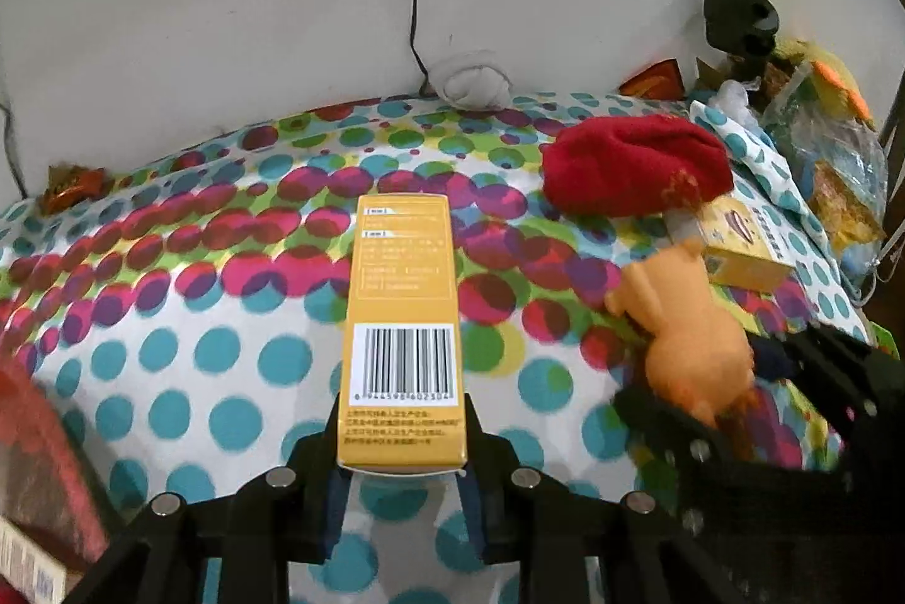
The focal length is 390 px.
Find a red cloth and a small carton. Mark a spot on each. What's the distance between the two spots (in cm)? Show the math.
Red cloth: pixel (613, 167), depth ≈ 16.0 cm
Small carton: pixel (402, 383), depth ≈ 8.9 cm
Difference across the image ≈ 13.2 cm
Depth difference = 16.0 - 8.9 = 7.1 cm
Distance = sqrt(difference across the image^2 + depth difference^2) = sqrt(13.2^2 + 7.1^2) = 15.0 cm
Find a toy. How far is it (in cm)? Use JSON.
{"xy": [700, 358], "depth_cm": 10.9}
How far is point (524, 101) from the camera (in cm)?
27.8
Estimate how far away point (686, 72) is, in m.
0.282
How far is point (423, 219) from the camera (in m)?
0.116
